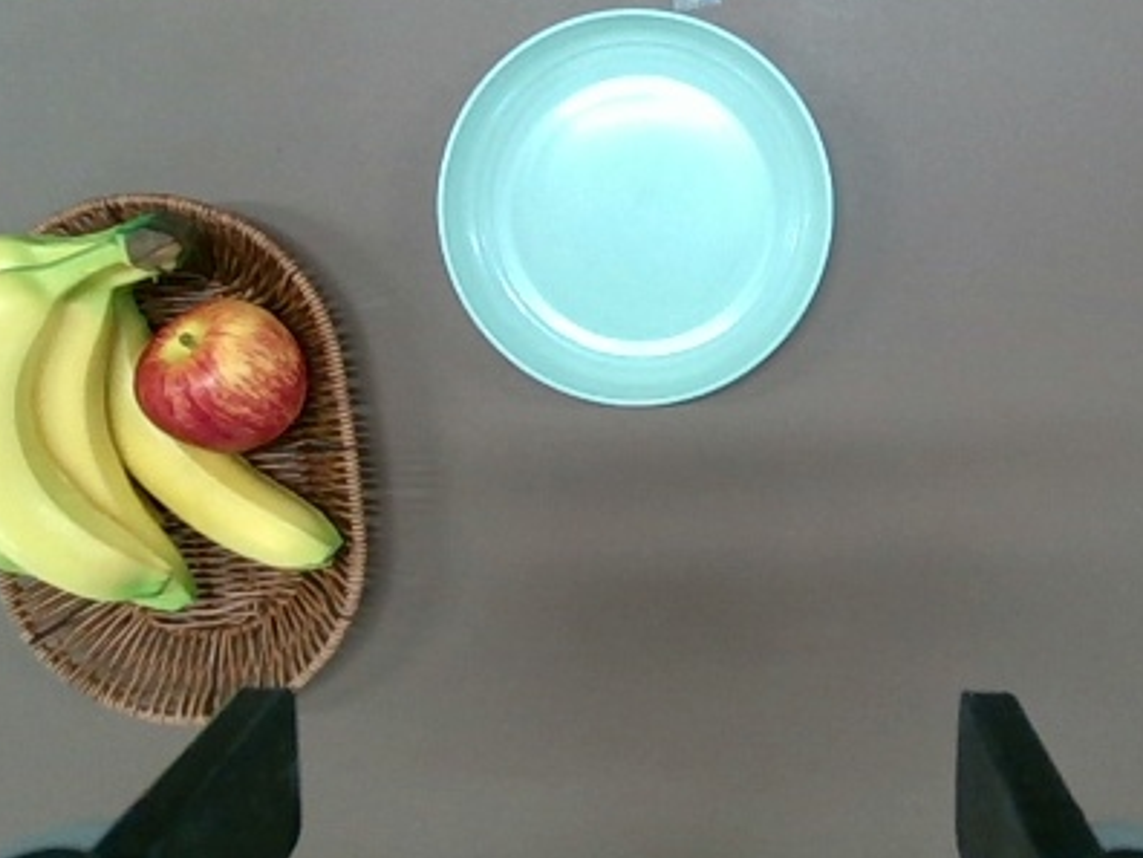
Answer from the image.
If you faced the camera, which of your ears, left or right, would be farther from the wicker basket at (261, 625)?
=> left
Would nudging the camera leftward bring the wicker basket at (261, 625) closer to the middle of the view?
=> yes
